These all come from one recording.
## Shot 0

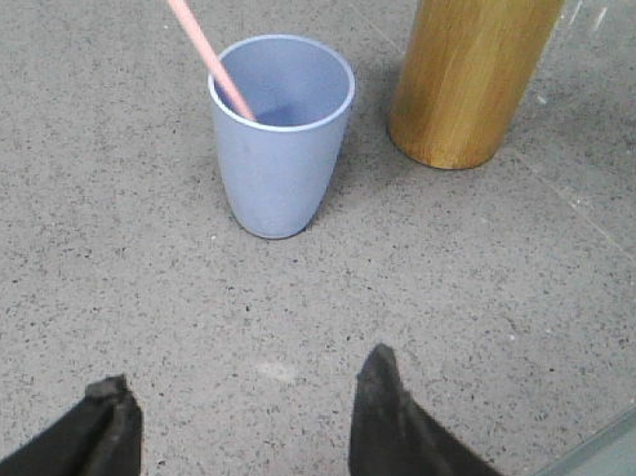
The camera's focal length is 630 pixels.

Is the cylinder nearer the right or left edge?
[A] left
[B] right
B

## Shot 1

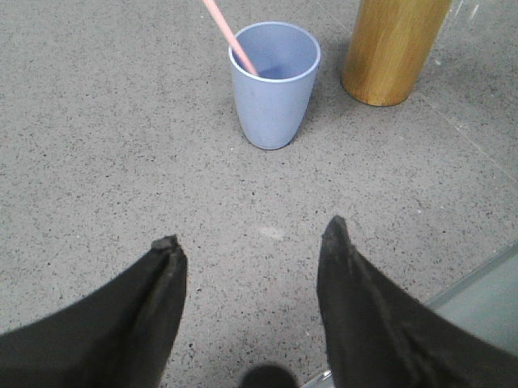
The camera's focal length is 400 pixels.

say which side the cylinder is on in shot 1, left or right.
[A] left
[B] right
B

